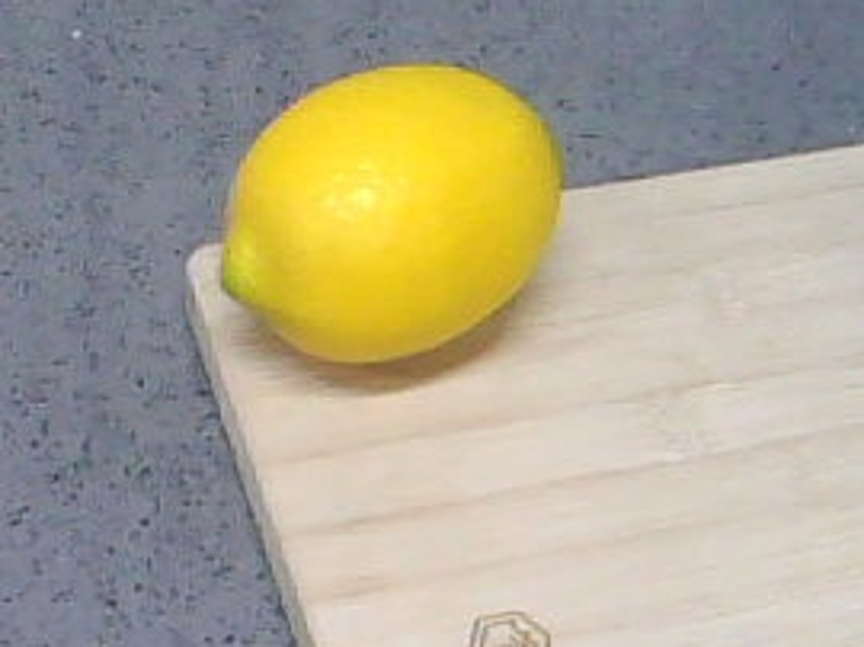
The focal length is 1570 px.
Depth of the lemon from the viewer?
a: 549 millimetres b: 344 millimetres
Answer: b
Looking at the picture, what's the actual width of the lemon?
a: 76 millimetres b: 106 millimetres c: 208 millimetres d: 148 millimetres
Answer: a
